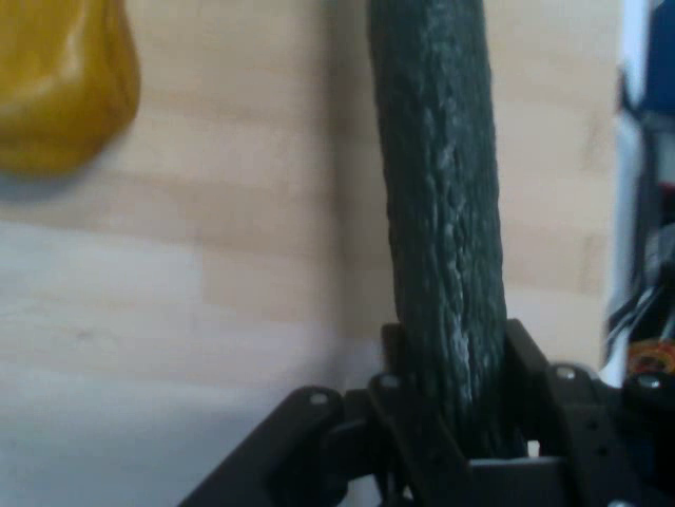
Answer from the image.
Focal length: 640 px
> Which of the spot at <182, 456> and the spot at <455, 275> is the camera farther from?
The spot at <182, 456>
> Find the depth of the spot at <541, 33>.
0.259 metres
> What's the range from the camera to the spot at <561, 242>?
0.250 metres
